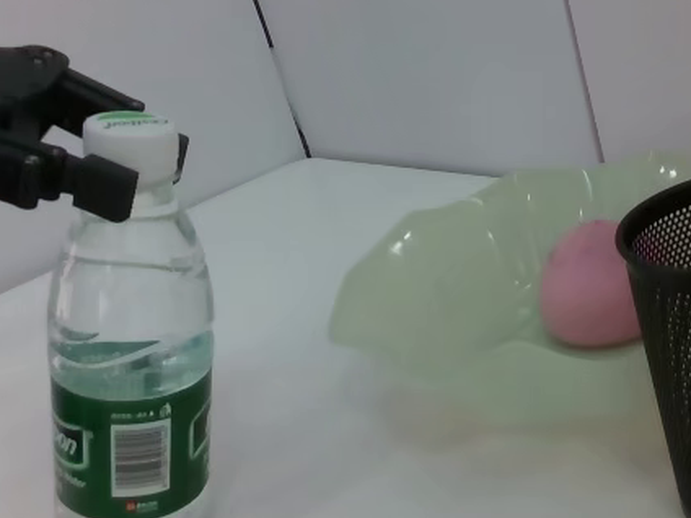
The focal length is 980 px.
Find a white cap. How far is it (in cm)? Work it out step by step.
Position in the image: (132, 139)
Opposite edges: (84, 134), (181, 161)
Size in the image = sqrt((181 - 84)**2 + (161 - 134)**2) = 101 px
True size ~ 3.2 cm
Distance = focal length * true size / size in the image = 980 * 3.2 / 101 = 31.0 cm
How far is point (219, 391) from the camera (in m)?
0.537
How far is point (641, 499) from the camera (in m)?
0.357
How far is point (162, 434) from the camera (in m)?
0.350
